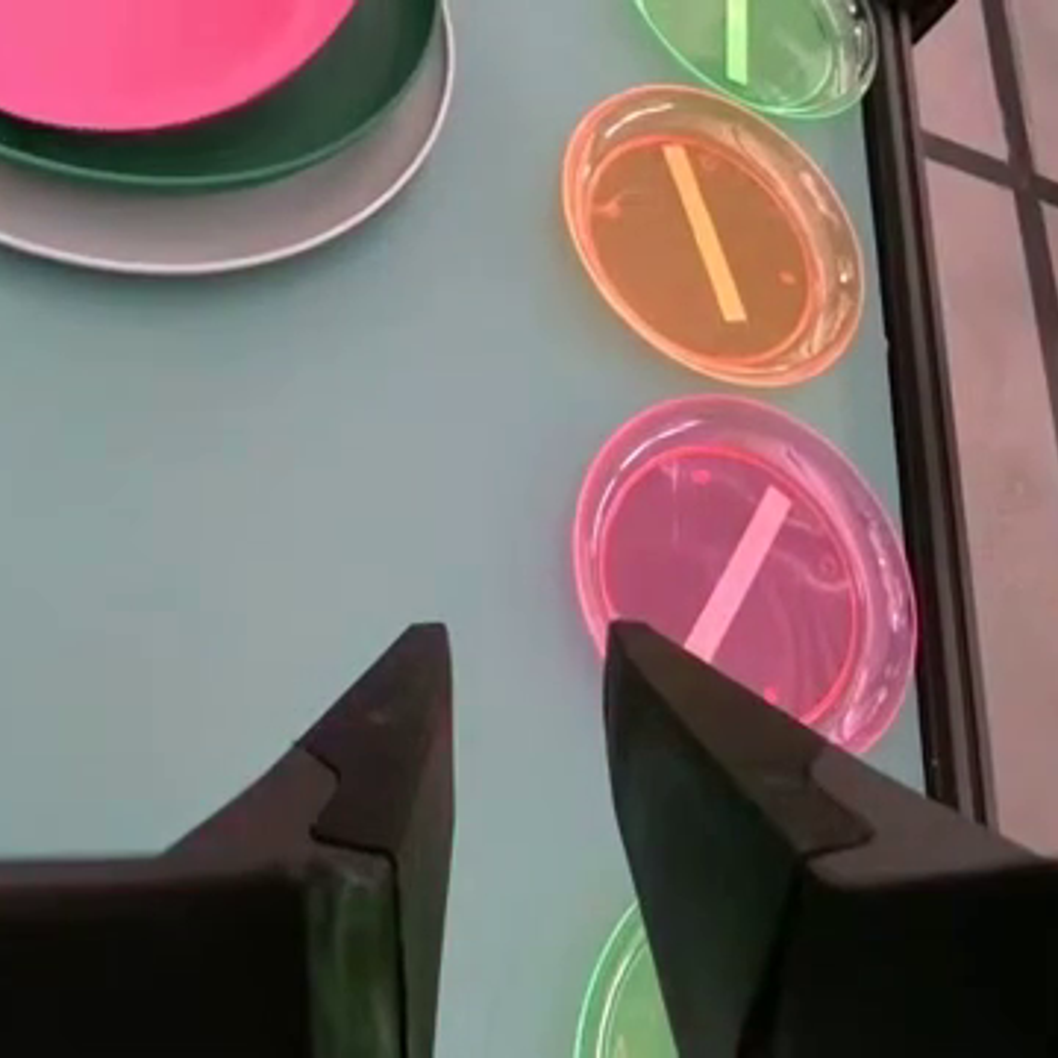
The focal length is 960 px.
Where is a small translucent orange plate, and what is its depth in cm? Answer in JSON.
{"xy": [706, 216], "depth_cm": 45.0}
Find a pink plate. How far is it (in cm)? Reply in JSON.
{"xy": [77, 63], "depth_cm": 34.3}
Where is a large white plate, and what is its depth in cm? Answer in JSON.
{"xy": [86, 224], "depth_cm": 34.0}
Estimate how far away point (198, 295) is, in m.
0.35
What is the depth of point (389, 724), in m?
0.08
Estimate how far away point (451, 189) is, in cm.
40.9
